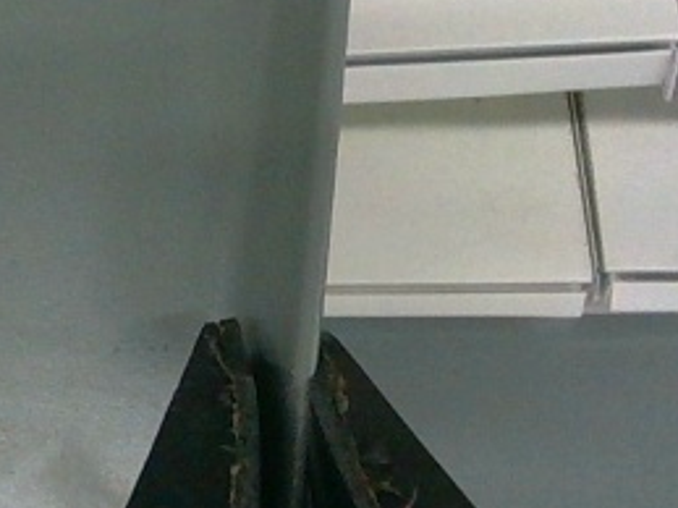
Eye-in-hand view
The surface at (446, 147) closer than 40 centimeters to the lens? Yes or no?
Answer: No
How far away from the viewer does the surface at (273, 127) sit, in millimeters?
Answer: I'd estimate 112 millimeters.
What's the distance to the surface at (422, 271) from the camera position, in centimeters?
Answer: I'd say 85.1 centimeters.
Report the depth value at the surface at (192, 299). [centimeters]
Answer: Somewhere near 10.8 centimeters.
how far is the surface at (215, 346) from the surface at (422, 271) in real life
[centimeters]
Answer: approx 76.3 centimeters
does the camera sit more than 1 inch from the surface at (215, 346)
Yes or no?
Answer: Yes
